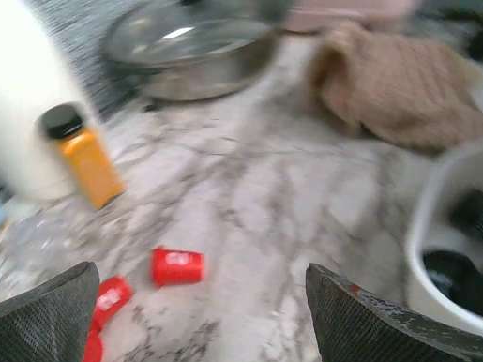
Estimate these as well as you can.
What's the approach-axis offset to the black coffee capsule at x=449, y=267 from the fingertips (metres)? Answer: 0.055
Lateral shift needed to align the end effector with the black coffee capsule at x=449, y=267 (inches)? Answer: right 6.8
